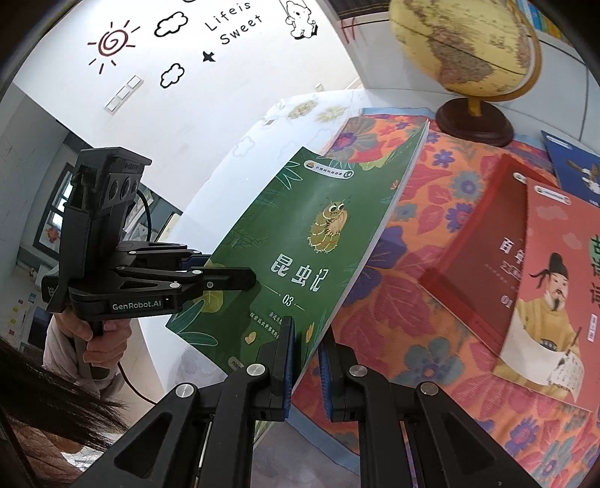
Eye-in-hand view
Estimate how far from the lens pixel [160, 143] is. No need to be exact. Approx. 1.04 metres
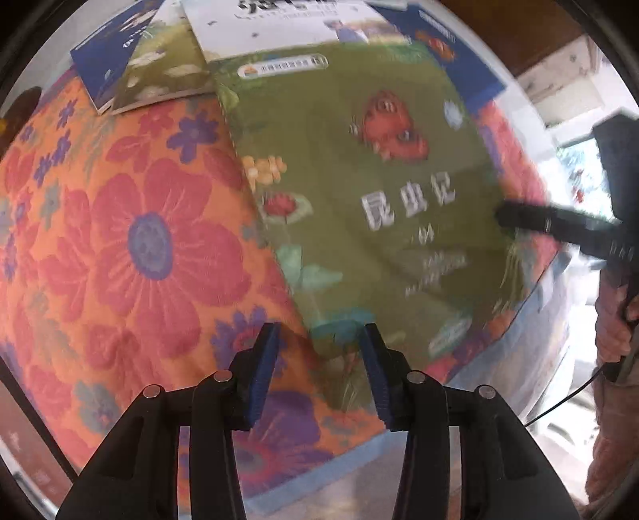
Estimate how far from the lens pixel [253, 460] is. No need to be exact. Approx. 0.13 metres
